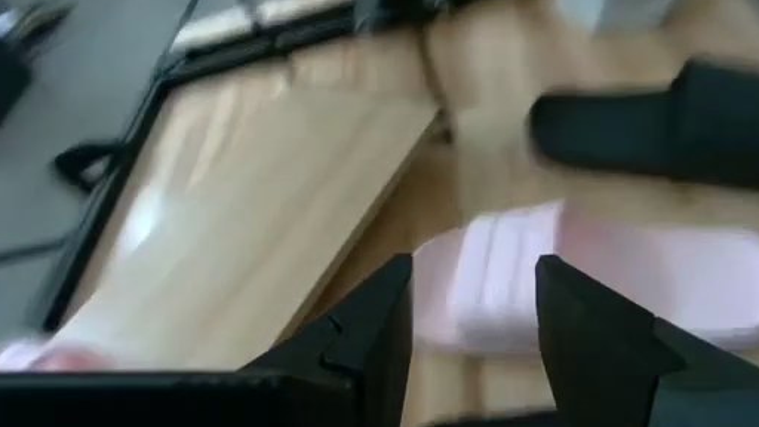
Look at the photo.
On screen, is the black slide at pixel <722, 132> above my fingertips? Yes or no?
Yes.
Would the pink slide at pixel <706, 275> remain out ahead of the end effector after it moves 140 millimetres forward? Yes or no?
Yes.
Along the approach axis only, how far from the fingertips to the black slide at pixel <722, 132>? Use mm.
240
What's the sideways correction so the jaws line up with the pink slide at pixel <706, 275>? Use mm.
right 169
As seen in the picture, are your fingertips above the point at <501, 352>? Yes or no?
Yes.
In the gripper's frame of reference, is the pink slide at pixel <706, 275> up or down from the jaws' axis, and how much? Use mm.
down 104
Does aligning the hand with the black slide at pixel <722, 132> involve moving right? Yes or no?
Yes.
